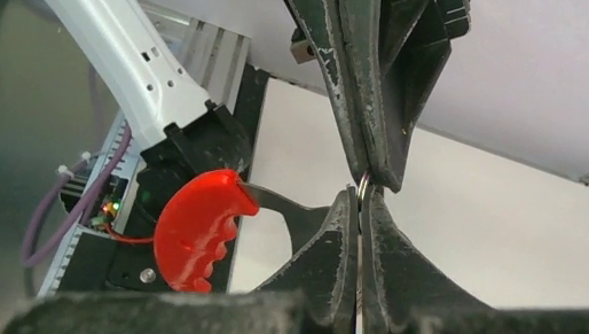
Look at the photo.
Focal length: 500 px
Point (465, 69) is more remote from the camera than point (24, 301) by 29.2cm.
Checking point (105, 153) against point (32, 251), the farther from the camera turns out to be point (105, 153).
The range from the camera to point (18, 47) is 61.6cm.
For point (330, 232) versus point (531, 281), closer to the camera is point (330, 232).
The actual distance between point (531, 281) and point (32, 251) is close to 62.1cm.
